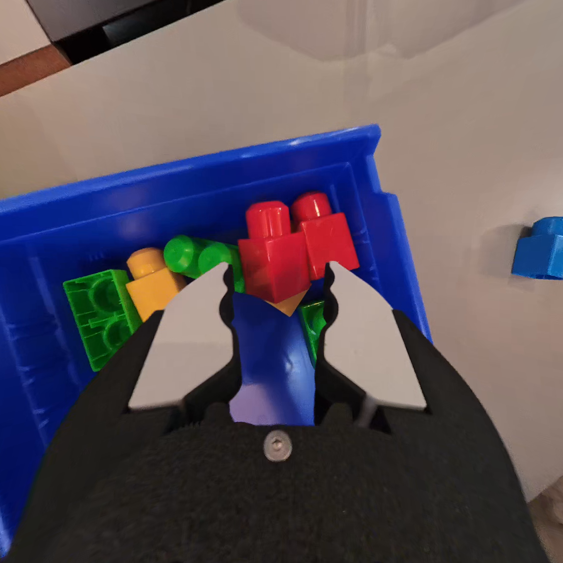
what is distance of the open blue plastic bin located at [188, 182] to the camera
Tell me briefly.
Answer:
12 cm from the camera.
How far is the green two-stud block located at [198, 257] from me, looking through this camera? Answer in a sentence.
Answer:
It's about 17 cm away.
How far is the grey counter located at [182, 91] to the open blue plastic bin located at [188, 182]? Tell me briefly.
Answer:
14 cm or so.
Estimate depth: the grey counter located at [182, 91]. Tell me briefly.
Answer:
Estimated at 20 cm.
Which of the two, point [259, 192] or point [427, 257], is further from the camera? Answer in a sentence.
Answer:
Point [427, 257] is the more distant one.
